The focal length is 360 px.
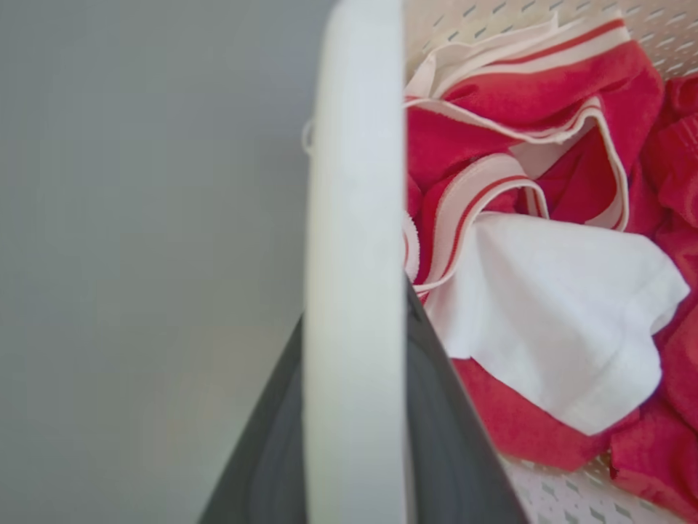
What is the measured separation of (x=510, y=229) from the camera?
150 mm

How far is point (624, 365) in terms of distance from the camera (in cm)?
13.8

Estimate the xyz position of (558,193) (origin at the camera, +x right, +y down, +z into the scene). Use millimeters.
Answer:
(106, -35, 177)

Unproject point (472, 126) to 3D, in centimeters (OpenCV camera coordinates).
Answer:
(5.1, -5.6, 14.4)

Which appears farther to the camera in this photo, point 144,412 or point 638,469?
point 144,412

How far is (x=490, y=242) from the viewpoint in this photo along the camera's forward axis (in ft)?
0.496

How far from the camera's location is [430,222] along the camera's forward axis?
0.151 meters

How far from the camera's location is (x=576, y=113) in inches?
5.61

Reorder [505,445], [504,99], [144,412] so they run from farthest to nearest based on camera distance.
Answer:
[144,412]
[505,445]
[504,99]

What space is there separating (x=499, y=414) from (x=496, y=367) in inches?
0.93

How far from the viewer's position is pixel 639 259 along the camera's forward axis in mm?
151

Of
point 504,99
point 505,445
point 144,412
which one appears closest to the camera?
point 504,99

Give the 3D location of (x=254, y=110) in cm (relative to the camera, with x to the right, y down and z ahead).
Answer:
(-5.6, -9.0, 20.7)

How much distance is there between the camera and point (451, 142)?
14.9cm

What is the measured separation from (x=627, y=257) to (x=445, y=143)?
9.5 cm

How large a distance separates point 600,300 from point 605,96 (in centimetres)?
8.7

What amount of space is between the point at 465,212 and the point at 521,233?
27mm

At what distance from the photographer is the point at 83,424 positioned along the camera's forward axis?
0.215 meters

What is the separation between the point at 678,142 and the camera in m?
0.161

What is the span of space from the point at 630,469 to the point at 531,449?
44 mm

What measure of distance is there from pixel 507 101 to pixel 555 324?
0.094 m

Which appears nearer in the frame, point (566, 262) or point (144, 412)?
point (566, 262)
